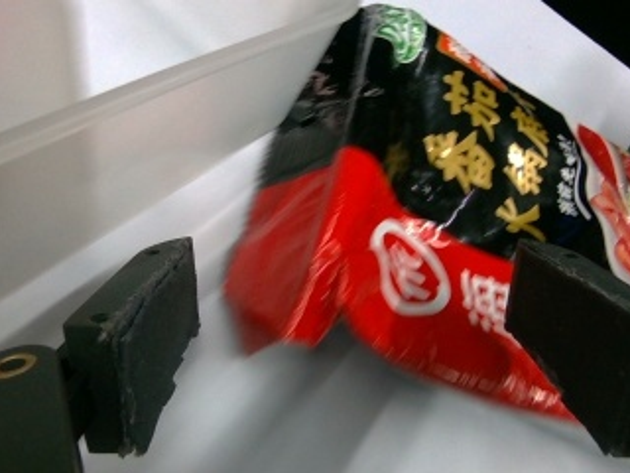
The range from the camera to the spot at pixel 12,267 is 8.2 centimeters.
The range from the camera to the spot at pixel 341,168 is 10.0 centimeters.
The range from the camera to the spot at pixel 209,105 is 9.0 centimeters.
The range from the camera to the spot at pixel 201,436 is 9.5 centimeters.
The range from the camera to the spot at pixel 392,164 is 12.7 centimeters.
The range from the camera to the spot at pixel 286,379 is 10.8 centimeters.
